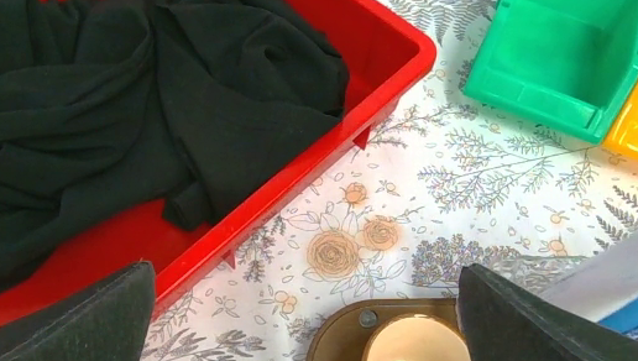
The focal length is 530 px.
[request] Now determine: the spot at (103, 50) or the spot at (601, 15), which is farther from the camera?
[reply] the spot at (601, 15)
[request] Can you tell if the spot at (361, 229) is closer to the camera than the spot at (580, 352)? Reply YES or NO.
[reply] NO
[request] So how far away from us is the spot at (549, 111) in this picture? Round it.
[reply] 44cm
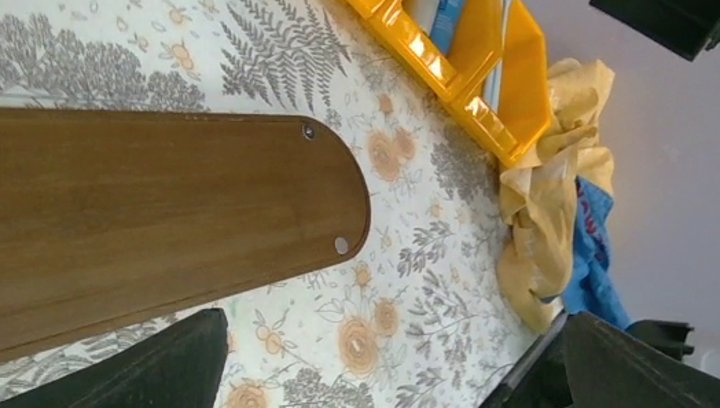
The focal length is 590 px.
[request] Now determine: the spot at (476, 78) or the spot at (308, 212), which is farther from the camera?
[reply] the spot at (476, 78)
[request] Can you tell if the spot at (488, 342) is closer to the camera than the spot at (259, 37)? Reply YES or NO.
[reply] NO
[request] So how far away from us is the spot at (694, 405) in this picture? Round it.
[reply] 8cm
